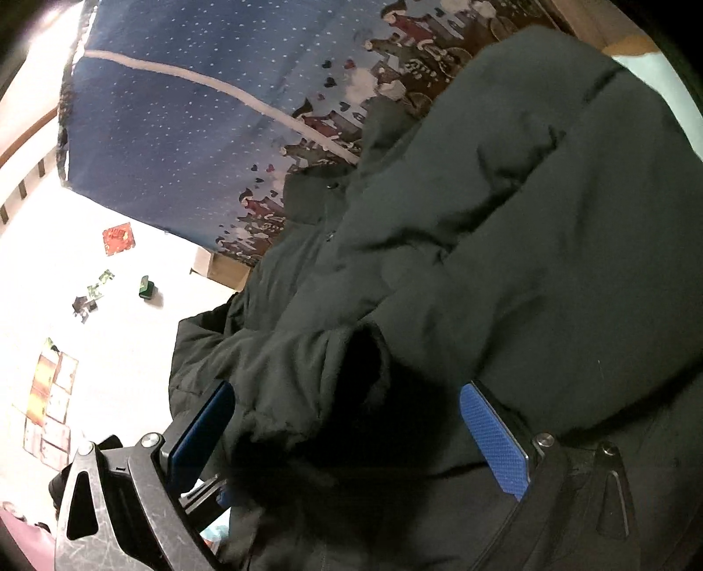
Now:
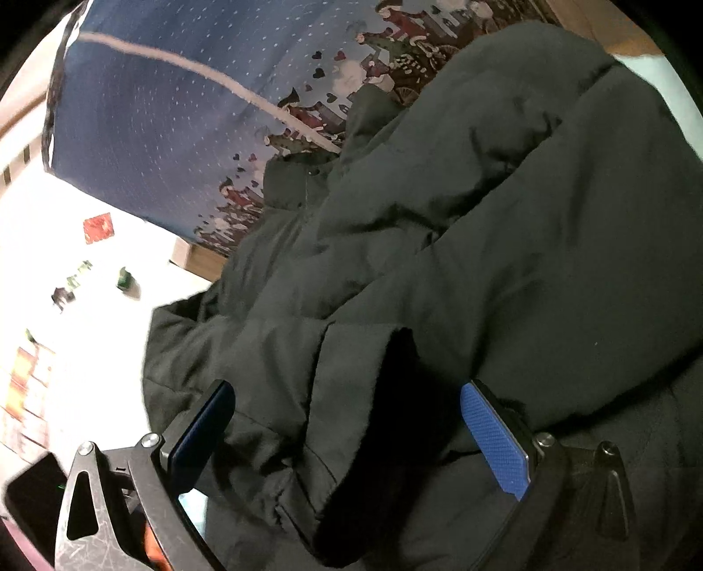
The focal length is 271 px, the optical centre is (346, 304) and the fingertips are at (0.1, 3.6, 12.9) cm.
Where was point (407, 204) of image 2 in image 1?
[418, 222]
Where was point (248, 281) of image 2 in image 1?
[272, 294]
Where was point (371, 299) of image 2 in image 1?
[384, 314]
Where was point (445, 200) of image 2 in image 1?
[453, 217]
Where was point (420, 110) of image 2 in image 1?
[430, 129]
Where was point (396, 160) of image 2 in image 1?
[409, 177]
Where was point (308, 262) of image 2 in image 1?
[328, 280]
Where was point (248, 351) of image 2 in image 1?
[266, 357]
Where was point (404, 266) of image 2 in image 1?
[415, 283]
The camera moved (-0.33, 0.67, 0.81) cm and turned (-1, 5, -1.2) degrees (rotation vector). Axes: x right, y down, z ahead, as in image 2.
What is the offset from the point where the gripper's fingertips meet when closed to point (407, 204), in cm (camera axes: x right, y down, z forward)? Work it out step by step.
Match in image 1: (418, 222)
Lens distortion: too large to triangulate
Estimated depth ≈ 12.8 cm
Right of the camera ≈ 3.1 cm
Down from the camera ≈ -5.1 cm
Offset = (right, down, depth) - fingertips = (3.1, -5.1, 12.8) - (0.1, 3.6, 12.9) = (3.0, -8.7, -0.1) cm
Between the fingers? no
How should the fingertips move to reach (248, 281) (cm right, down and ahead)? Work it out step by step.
Match in image 1: (272, 294)
Lens distortion: small
Without the rotation = (272, 294) rotated by (1, -5, 1.2) degrees = (246, 287)
Parallax in y = 287 - 281 = 6 px, too small to triangulate
Estimated depth ≈ 31.5 cm
Right of the camera ≈ -12.0 cm
Down from the camera ≈ -2.8 cm
Offset = (right, down, depth) - fingertips = (-12.0, -2.8, 31.5) - (0.1, 3.6, 12.9) = (-12.1, -6.4, 18.6) cm
Between the fingers? no
